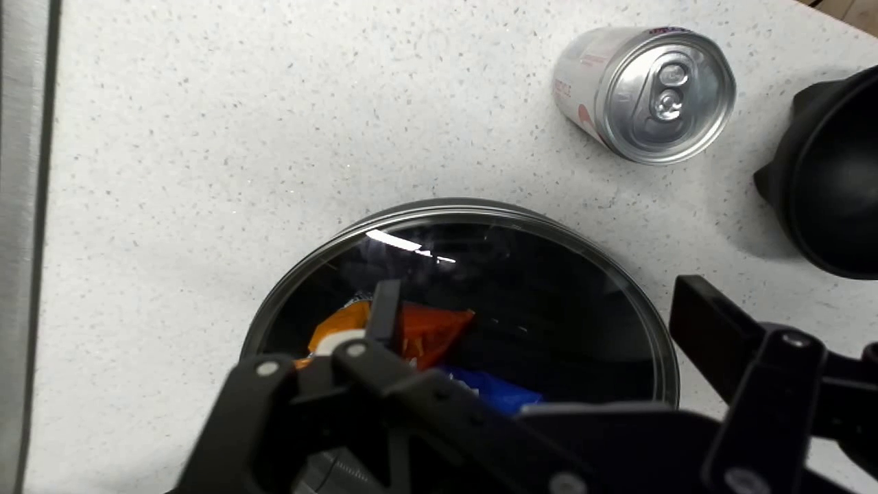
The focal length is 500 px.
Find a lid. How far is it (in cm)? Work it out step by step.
Pixel: (672, 90)
Endpoints: (651, 38), (685, 159)
Span in pixels = √((685 - 651)² + (159 - 38)²) = 126 px
Real span ≈ 5.3 cm
Distance from the camera = focal length · real span / span in pixels = 500 · 5.3 / 126 = 21.0 cm
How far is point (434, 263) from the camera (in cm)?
32.8
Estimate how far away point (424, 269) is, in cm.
32.8
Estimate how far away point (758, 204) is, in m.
0.33
